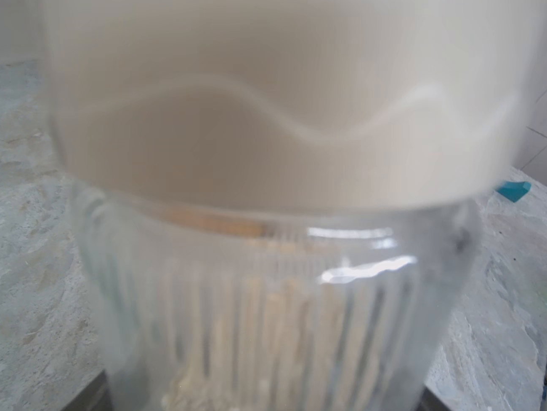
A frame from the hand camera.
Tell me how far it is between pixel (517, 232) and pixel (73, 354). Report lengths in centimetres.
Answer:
51cm.
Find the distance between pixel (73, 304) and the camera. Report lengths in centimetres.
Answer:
21cm.
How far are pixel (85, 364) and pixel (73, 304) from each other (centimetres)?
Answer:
4cm.
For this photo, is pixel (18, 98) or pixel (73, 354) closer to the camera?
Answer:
Pixel (73, 354).
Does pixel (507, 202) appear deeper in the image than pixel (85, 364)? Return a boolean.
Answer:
True
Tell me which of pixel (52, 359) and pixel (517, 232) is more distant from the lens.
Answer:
Pixel (517, 232).
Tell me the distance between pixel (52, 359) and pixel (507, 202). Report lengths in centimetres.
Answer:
57cm.
